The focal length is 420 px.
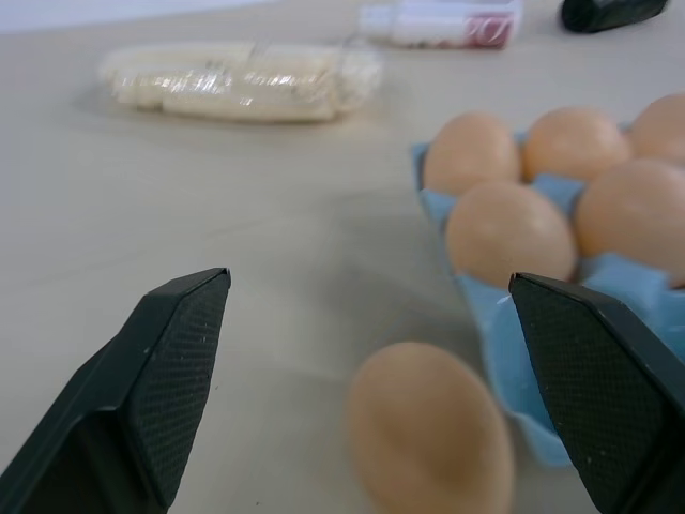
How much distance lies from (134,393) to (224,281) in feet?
0.146

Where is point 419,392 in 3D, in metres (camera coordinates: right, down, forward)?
(0.021, 0.037, 0.115)

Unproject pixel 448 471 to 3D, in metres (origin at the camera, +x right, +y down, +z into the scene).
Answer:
(0.026, 0.052, 0.101)

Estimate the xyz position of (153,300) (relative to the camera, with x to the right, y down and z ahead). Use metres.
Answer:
(-0.033, 0.007, 0.074)

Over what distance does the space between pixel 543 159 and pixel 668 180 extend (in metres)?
0.051

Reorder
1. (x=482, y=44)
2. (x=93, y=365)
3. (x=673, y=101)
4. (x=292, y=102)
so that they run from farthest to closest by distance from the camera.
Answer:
(x=482, y=44) > (x=292, y=102) > (x=673, y=101) > (x=93, y=365)

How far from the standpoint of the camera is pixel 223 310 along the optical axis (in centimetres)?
9.9

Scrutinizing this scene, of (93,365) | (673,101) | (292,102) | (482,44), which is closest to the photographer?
(93,365)

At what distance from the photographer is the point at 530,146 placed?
0.625ft

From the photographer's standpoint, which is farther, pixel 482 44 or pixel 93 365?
pixel 482 44

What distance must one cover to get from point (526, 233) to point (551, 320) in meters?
0.062

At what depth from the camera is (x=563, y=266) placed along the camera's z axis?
0.143 m

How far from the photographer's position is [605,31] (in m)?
0.445

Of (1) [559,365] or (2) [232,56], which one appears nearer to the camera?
(1) [559,365]

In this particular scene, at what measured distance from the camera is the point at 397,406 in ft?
0.373

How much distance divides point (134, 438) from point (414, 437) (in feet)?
0.234

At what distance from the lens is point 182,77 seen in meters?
0.296

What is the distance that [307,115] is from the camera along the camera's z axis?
0.293 m

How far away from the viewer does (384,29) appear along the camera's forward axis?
409 millimetres

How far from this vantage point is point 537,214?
14.2cm

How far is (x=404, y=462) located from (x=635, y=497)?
5.5cm

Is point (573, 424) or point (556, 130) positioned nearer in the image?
point (573, 424)

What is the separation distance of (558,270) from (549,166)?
0.062 metres
